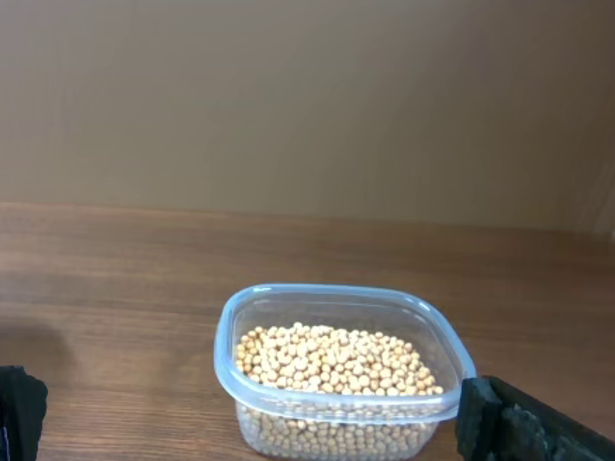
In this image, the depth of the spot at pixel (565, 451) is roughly 7.2 centimeters.
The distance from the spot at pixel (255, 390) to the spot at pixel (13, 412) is 18.1 centimeters.
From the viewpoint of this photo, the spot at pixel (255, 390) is 25.2 centimeters away.
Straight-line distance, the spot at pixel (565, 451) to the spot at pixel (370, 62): 55.7 centimeters.
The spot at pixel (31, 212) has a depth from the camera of 56.1 centimeters.
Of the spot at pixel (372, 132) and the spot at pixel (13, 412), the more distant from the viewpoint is the spot at pixel (372, 132).
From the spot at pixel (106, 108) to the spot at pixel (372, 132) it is 34.4 centimeters.
